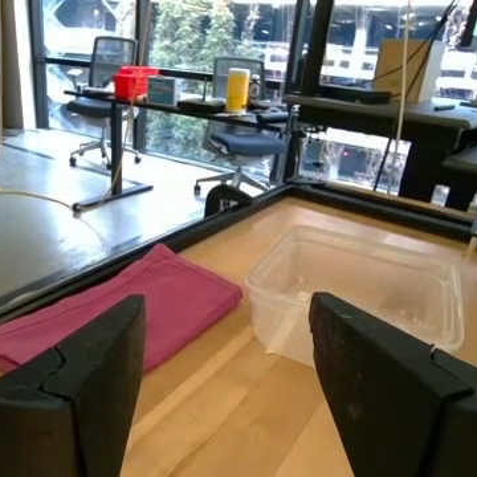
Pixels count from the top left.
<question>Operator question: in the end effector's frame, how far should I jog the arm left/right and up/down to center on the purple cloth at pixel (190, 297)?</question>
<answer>left 1.0 cm, down 14.4 cm</answer>
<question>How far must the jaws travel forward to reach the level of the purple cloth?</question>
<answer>29.0 cm</answer>
